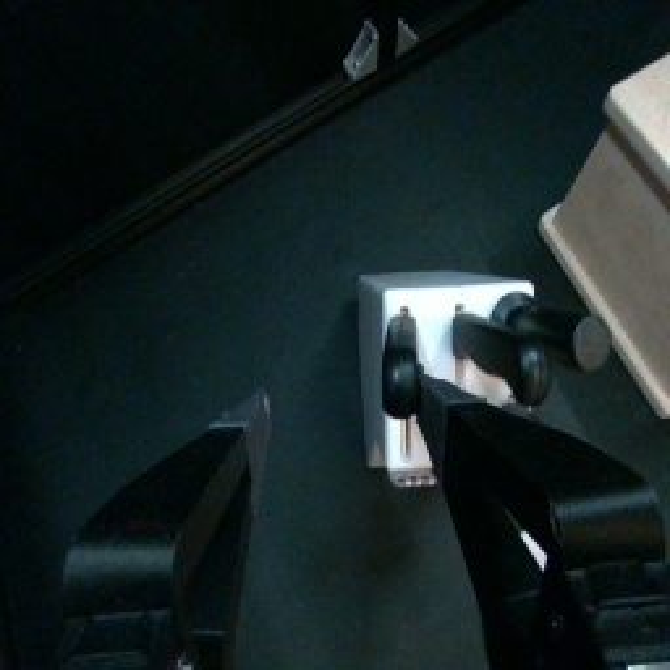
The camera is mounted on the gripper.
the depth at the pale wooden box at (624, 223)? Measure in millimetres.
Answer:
282 millimeters
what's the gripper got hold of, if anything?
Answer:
nothing gripped, though one finger is at or near a black lever
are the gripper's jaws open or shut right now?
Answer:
open
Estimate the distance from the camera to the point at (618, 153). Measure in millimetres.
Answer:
266 millimeters
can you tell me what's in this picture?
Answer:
a black two-fingered gripper reaches over a dark surface toward a white slotted object with black levers, with part of a pale wooden box off to the right.
